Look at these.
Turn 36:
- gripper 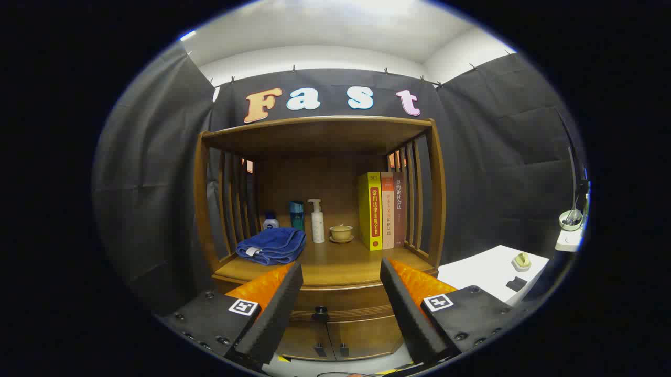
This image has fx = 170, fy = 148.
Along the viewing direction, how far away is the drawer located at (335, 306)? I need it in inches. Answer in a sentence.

The drawer located at (335, 306) lies at roughly 12 inches from the camera.

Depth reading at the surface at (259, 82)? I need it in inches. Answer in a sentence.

The distance from the camera to the surface at (259, 82) is 35 inches.

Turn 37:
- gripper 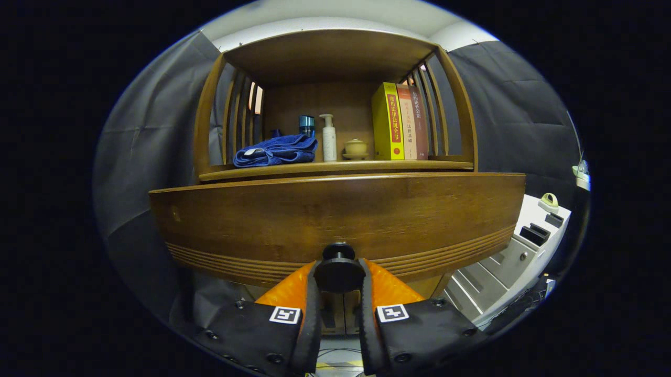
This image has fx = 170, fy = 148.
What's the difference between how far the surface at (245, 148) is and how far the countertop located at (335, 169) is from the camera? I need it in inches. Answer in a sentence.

The difference in camera distance, the surface at (245, 148) minus the countertop located at (335, 169), is 4 inches.

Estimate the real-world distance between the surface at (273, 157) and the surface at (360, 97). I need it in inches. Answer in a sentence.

The surface at (273, 157) and the surface at (360, 97) are 17 inches apart.

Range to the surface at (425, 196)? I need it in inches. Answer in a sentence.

The photo places the surface at (425, 196) at a depth of 6 inches.

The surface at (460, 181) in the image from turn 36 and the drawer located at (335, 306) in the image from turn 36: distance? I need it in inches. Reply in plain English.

Straight-line distance, the surface at (460, 181) in the image from turn 36 to the drawer located at (335, 306) in the image from turn 36: 47 inches.

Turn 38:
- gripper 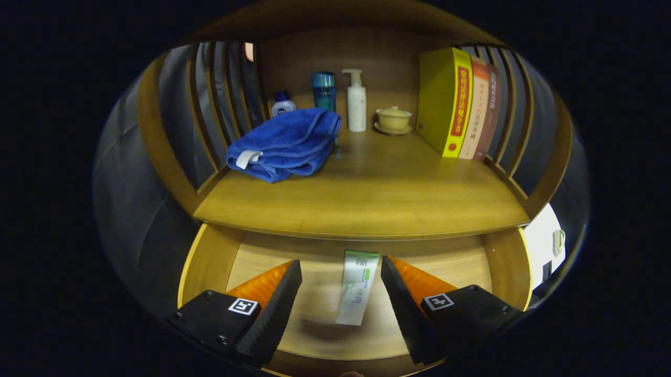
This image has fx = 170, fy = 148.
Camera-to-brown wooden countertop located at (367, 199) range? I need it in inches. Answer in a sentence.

The photo places the brown wooden countertop located at (367, 199) at a depth of 8 inches.

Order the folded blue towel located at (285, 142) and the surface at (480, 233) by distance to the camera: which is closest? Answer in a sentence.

In the depth comparison of the folded blue towel located at (285, 142) and the surface at (480, 233), the closer one is the surface at (480, 233).

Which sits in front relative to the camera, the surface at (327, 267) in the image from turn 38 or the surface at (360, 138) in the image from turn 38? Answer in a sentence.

Of the surface at (327, 267) in the image from turn 38 and the surface at (360, 138) in the image from turn 38, nearest the camera position is the surface at (327, 267) in the image from turn 38.

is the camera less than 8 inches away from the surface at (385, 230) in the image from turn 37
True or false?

true

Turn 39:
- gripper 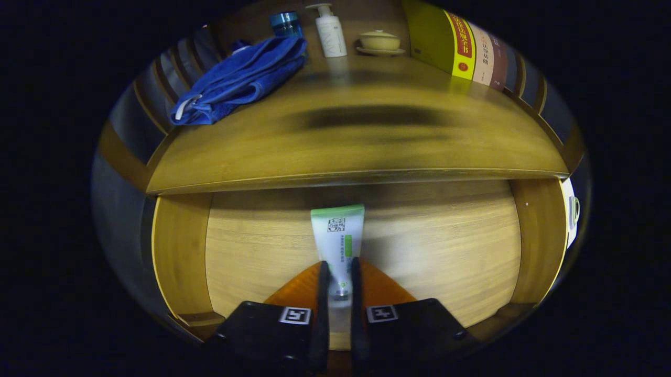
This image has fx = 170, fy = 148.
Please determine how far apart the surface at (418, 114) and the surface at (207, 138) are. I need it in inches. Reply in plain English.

Straight-line distance, the surface at (418, 114) to the surface at (207, 138): 8 inches.

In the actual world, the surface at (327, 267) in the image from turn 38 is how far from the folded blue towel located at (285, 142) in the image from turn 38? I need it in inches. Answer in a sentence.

The actual distance between the surface at (327, 267) in the image from turn 38 and the folded blue towel located at (285, 142) in the image from turn 38 is close to 9 inches.

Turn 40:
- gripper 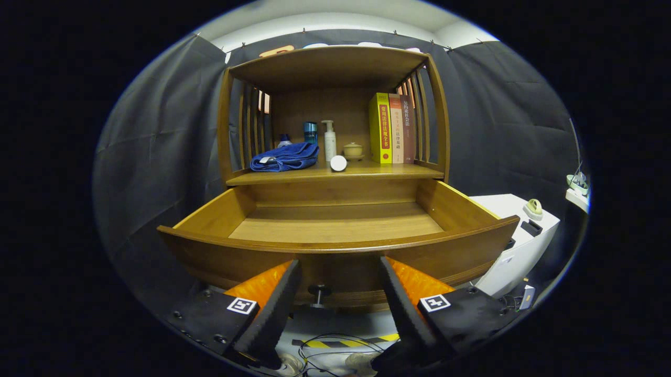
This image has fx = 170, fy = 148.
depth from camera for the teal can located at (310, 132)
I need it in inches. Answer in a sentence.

Seen from the camera, the teal can located at (310, 132) lies at a depth of 23 inches.

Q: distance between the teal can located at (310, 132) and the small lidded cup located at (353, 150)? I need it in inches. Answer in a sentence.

The distance of the teal can located at (310, 132) from the small lidded cup located at (353, 150) is about 7 inches.

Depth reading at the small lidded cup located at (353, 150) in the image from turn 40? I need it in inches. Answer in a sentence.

Looking through the camera, the small lidded cup located at (353, 150) in the image from turn 40 is about 24 inches away.

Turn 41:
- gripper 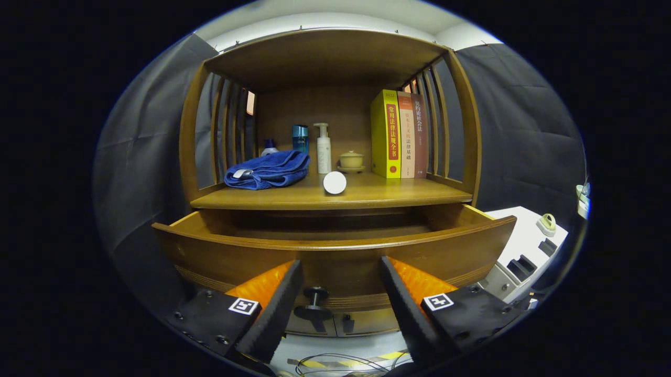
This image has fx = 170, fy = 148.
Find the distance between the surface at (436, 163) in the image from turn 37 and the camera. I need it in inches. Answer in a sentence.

The z-distance from the camera to the surface at (436, 163) in the image from turn 37 is 10 inches.

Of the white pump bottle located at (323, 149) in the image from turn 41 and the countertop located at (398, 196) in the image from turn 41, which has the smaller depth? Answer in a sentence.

Of the white pump bottle located at (323, 149) in the image from turn 41 and the countertop located at (398, 196) in the image from turn 41, the one in front from the camera's view is the countertop.

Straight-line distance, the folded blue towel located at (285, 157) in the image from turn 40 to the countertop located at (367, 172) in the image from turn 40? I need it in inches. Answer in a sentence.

The segment joining the folded blue towel located at (285, 157) in the image from turn 40 and the countertop located at (367, 172) in the image from turn 40 has a length of 9 inches.

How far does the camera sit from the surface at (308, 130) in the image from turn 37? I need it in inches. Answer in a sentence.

The surface at (308, 130) in the image from turn 37 is at a depth of 20 inches.

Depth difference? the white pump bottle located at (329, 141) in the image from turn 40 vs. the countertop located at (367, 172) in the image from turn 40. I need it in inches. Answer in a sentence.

The additional distance from the camera to the white pump bottle located at (329, 141) in the image from turn 40, beyond the countertop located at (367, 172) in the image from turn 40, is 10 inches.

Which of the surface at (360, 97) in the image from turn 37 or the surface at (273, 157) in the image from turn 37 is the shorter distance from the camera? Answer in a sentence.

Of the surface at (360, 97) in the image from turn 37 and the surface at (273, 157) in the image from turn 37, the shallower in depth is the surface at (273, 157) in the image from turn 37.

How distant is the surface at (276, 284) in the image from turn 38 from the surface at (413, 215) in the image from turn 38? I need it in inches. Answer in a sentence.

The estimated distance from the surface at (276, 284) in the image from turn 38 to the surface at (413, 215) in the image from turn 38 is 6 inches.

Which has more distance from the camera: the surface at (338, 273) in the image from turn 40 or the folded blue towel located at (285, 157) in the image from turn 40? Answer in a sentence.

Given the folded blue towel located at (285, 157) in the image from turn 40 and the surface at (338, 273) in the image from turn 40, the farther one from the lens is the folded blue towel located at (285, 157) in the image from turn 40.

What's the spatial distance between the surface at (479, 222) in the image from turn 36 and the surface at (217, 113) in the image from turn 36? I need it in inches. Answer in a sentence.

Measured point to point, the surface at (479, 222) in the image from turn 36 and the surface at (217, 113) in the image from turn 36 are 87 inches apart.

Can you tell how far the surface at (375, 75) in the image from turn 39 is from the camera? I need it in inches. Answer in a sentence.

The photo places the surface at (375, 75) in the image from turn 39 at a depth of 6 inches.

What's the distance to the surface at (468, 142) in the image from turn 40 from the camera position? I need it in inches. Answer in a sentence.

The camera is separated from the surface at (468, 142) in the image from turn 40 by 35 inches.

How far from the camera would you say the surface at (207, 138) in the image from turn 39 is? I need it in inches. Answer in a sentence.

In camera coordinates, the surface at (207, 138) in the image from turn 39 has a depth of 5 inches.

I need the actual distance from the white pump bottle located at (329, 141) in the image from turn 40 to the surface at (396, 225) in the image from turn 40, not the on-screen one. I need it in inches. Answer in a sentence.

The distance from the white pump bottle located at (329, 141) in the image from turn 40 to the surface at (396, 225) in the image from turn 40 is 17 inches.

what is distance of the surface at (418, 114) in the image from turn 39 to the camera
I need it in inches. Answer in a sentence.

The estimated depth of the surface at (418, 114) in the image from turn 39 from the camera is 4 inches.

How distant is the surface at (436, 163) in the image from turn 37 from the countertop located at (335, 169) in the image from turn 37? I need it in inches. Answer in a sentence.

Taking depth into account, the countertop located at (335, 169) in the image from turn 37 and the surface at (436, 163) in the image from turn 37 are 7 inches apart.

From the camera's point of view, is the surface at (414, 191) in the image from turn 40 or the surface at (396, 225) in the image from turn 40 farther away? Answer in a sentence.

Of the surface at (396, 225) in the image from turn 40 and the surface at (414, 191) in the image from turn 40, the one with the larger depth is the surface at (414, 191) in the image from turn 40.

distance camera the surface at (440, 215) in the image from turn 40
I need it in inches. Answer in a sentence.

The surface at (440, 215) in the image from turn 40 lies at roughly 13 inches from the camera.

